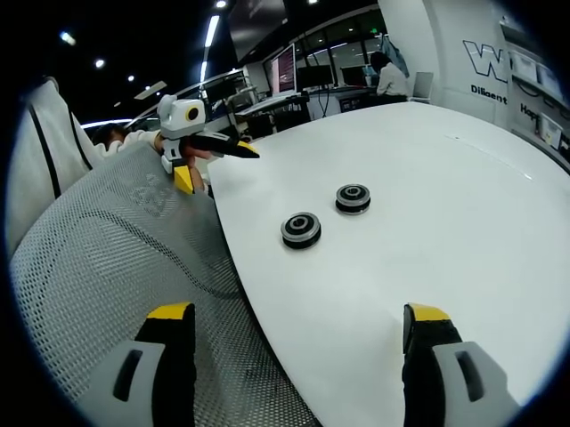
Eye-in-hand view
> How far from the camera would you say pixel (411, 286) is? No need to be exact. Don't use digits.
one hundred thirty-one millimetres
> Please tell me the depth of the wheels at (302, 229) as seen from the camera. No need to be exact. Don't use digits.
one hundred ninety-five millimetres
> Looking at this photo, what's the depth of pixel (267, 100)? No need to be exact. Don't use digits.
seven hundred thirty-five millimetres
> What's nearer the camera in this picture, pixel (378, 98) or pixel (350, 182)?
pixel (350, 182)
